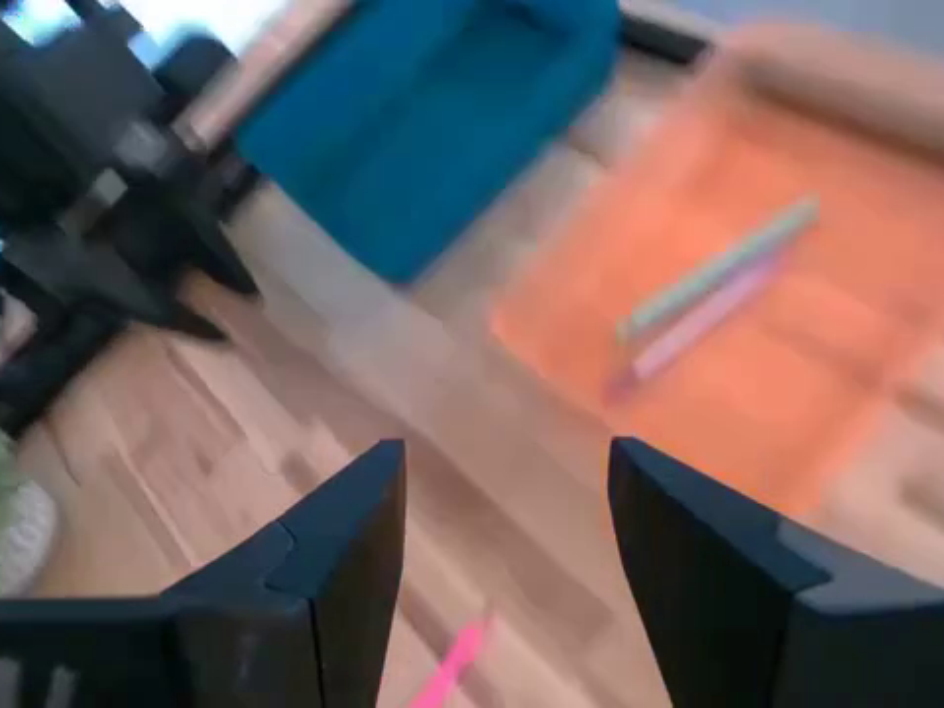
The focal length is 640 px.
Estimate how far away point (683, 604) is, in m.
0.080
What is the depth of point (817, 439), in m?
0.340
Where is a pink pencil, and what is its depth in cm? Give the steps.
Location: (703, 317)
Endpoints: (610, 393), (776, 260)
Span in the image = sqrt((776 - 610)**2 + (393 - 260)**2) = 213 px
Real span ~ 12.9 cm
Depth = focal length * real span / span in the image = 640 * 12.9 / 213 = 38.8 cm
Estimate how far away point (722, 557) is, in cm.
7.0
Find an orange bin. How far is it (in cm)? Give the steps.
Location: (817, 115)
Endpoints: (657, 127), (929, 344)
Span in the image = sqrt((929 - 657)**2 + (344 - 127)**2) = 348 px
Real span ~ 22.3 cm
Depth = focal length * real span / span in the image = 640 * 22.3 / 348 = 41.0 cm
